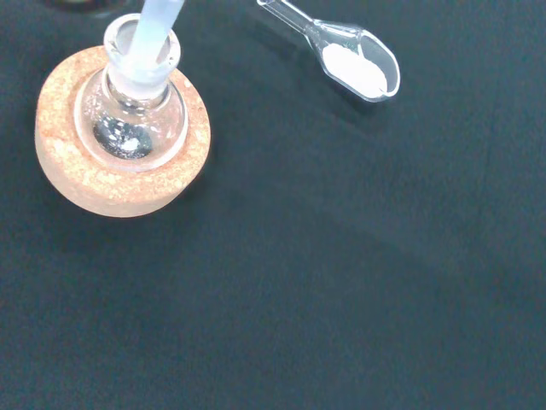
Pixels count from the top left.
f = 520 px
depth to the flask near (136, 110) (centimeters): 22.6
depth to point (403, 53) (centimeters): 37.9
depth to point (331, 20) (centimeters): 35.6
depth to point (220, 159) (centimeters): 29.3
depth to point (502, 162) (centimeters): 39.6
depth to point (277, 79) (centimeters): 32.4
